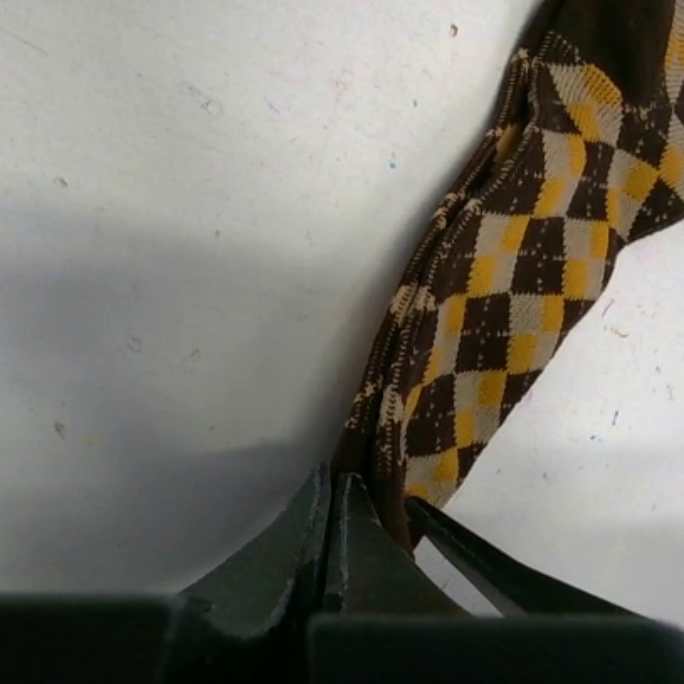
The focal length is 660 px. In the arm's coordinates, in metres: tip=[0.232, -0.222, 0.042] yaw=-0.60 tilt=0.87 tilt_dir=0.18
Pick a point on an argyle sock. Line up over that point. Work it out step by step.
Argyle sock: at (647, 113)
Where the gripper would land: (259, 443)
Error right in the image ≈ 0.140 m
Error up in the image ≈ 0.090 m
Image right, in the arm's axes = (cos(yaw), sin(yaw)) = (cos(-0.60), sin(-0.60)) = (0.825, -0.565)
Image up, in the arm's axes = (-sin(yaw), cos(yaw)) = (0.565, 0.825)
Move = error right · image right + error up · image up = 0.140 · (0.825, -0.565) + 0.090 · (0.565, 0.825) = (0.166, -0.005) m
Target = tip + move = (0.232, -0.222) + (0.166, -0.005) = (0.398, -0.227) m
Length of the move = √(0.166² + (-0.005)²) = 0.166 m
Lined up already (within 0.02 m)? 0.166 ≥ 0.02, so no
